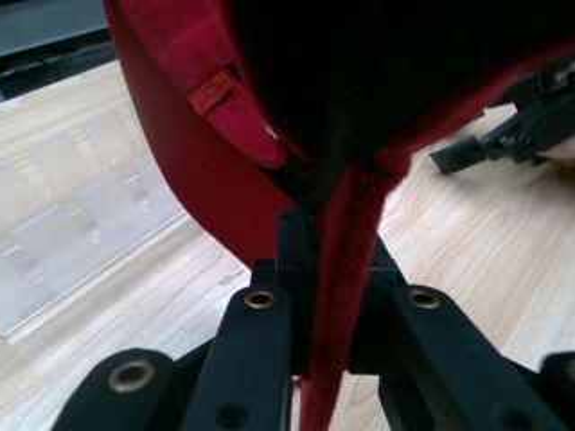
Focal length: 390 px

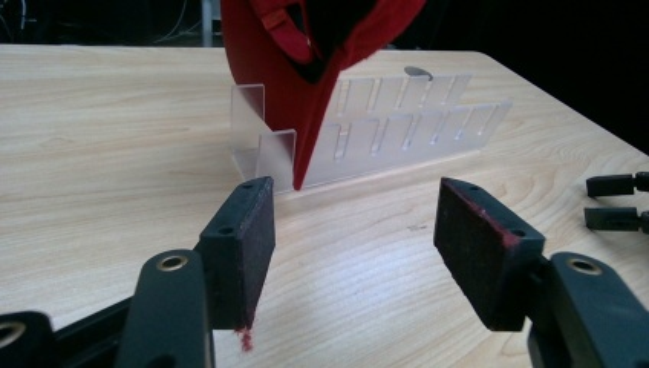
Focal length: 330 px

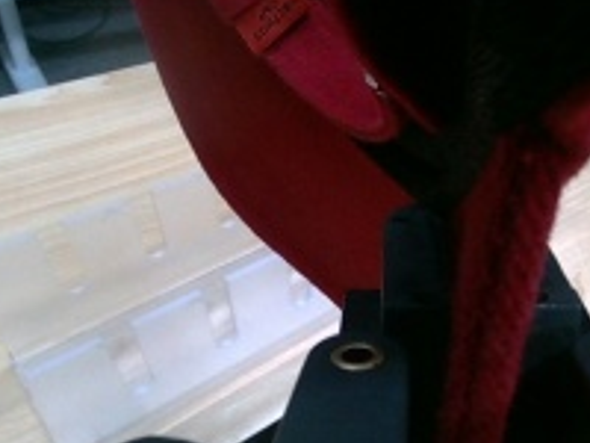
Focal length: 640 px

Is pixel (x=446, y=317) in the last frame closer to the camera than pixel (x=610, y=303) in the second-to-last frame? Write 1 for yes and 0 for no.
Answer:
0
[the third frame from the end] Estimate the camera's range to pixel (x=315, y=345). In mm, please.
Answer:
81 mm
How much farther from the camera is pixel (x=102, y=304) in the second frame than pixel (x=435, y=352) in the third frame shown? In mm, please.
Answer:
134 mm
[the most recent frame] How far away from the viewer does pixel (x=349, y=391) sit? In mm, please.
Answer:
70 mm
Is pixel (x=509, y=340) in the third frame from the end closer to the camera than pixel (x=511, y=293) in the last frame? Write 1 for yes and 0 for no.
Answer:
0
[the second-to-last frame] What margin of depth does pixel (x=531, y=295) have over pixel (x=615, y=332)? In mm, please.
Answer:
20 mm
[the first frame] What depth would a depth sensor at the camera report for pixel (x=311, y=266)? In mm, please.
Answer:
83 mm
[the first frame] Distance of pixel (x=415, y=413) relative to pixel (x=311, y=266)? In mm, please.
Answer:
34 mm
